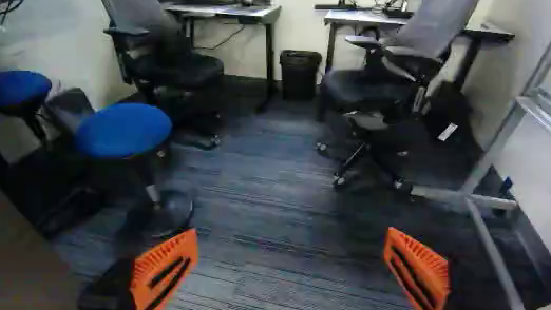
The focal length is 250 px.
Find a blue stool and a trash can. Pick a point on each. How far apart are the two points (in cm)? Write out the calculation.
Blue stool: pixel (10, 93), depth ≈ 114.2 cm
Trash can: pixel (298, 64), depth ≈ 227.7 cm
Difference in the image plane ≈ 153.0 cm
Depth difference = 227.7 - 114.2 = 113.5 cm
Distance = sqrt(difference in the image plane^2 + depth difference^2) = sqrt(153.0^2 + 113.5^2) = 190.5 cm
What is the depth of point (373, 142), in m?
1.836
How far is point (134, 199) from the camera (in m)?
1.394
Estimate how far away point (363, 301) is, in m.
1.021
